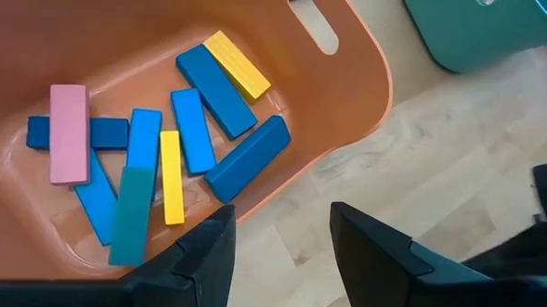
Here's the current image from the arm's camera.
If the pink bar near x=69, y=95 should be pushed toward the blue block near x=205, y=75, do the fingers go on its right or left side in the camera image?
left
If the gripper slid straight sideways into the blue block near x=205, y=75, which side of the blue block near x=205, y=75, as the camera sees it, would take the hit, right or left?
right
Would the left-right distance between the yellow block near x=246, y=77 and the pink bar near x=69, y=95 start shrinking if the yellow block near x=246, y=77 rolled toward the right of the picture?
no
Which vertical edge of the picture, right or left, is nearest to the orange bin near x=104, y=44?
left
